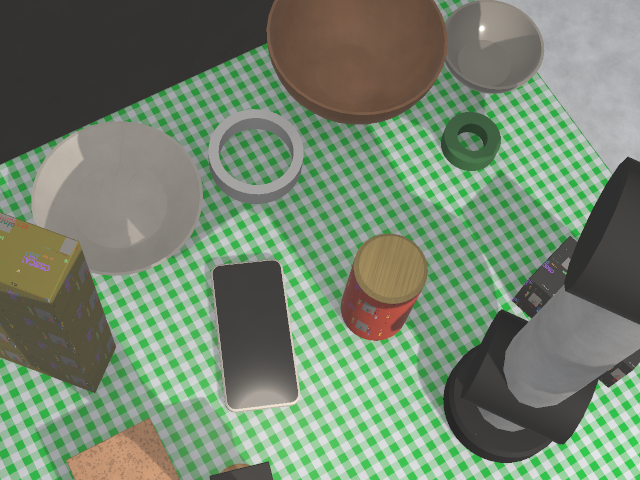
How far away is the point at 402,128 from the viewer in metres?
1.11

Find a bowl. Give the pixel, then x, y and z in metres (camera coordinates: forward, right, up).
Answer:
(492,46), at (1.149, 0.191, 0.214)

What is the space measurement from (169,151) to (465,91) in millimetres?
328

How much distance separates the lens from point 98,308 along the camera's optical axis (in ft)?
2.85

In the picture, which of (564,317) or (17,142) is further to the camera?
(17,142)

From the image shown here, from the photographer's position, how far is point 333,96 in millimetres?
1109

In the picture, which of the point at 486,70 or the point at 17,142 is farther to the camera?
the point at 17,142

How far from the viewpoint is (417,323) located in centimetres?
102.5

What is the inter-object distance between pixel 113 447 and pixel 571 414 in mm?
399

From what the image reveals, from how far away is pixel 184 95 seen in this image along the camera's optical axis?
1.10 meters

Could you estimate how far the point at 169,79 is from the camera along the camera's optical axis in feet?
5.62

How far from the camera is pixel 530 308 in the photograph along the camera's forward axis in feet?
3.35

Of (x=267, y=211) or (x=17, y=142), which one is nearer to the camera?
(x=267, y=211)

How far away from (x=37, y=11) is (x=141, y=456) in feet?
2.31

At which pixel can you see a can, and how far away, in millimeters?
[383,286], 906 millimeters

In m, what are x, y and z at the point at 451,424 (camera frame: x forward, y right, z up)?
(0.976, 0.123, -0.173)

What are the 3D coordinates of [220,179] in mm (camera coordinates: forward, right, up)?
(1040, -99, 60)

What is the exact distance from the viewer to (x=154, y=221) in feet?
3.41

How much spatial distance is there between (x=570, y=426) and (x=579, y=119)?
1.34 metres
